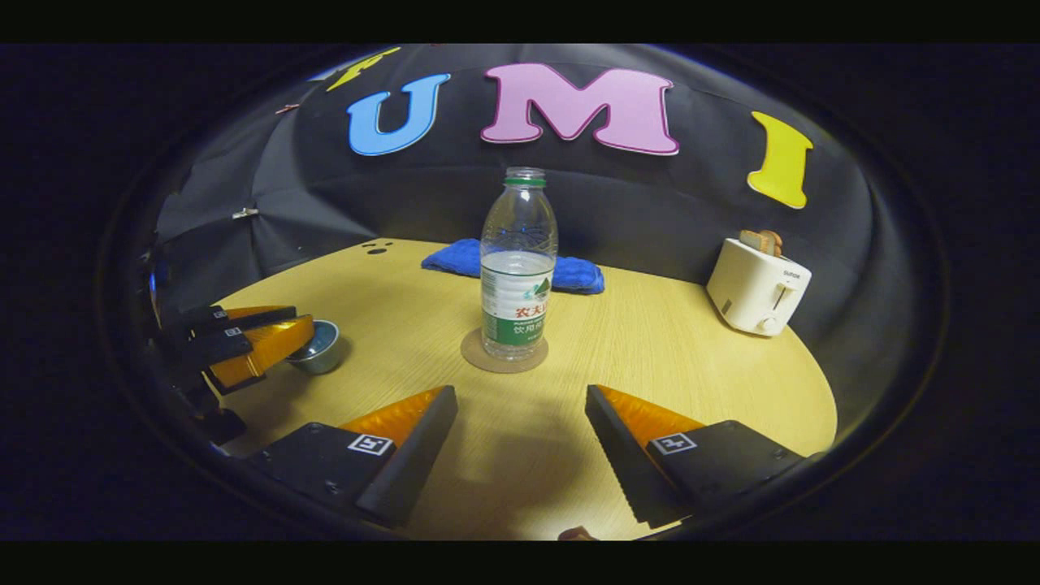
- is the bottle over 12 centimeters wide
Answer yes or no.
- no
- What is the distance between the blue towel at (575, 275) and the bottle at (517, 240), measured point to point? Round it.
- approximately 24 centimeters
